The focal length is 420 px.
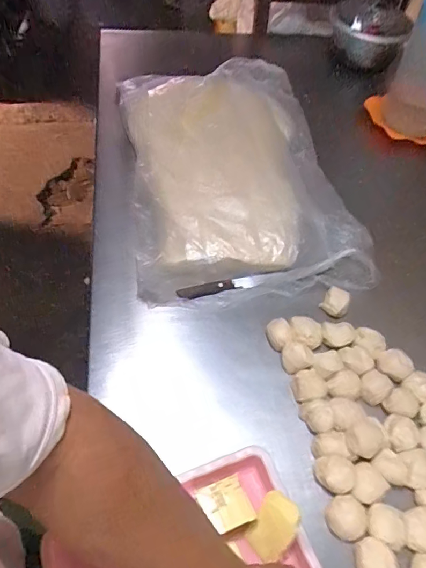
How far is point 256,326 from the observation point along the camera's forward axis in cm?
66.0

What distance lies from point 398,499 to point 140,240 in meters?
0.507

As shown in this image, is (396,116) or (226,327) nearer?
(226,327)

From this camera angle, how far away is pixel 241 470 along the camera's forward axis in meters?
0.519

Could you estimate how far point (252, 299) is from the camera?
2.235 feet

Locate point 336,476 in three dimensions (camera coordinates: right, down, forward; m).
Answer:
(0.152, 0.236, 0.519)

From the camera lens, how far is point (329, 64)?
1032mm

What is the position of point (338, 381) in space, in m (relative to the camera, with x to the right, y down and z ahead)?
(0.177, 0.138, 0.598)

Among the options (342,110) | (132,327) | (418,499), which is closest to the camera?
(418,499)

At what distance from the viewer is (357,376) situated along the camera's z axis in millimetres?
606

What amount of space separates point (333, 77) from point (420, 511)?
944mm

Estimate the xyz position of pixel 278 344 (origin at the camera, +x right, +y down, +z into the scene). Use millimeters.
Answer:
(98, 91, 634)

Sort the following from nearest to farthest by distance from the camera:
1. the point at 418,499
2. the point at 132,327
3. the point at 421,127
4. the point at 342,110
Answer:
1. the point at 418,499
2. the point at 132,327
3. the point at 421,127
4. the point at 342,110

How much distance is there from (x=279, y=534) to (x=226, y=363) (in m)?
0.233

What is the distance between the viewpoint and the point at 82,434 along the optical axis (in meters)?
0.281

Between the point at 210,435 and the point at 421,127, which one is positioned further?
the point at 421,127

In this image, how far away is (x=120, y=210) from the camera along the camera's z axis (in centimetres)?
77.2

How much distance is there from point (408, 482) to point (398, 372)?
0.500 ft

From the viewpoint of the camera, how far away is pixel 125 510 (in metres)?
0.297

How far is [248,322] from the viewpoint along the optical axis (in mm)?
663

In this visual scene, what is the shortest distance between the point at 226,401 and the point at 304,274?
0.248 metres

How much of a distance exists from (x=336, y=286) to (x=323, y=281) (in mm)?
24

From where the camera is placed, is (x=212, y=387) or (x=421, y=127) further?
(x=421, y=127)
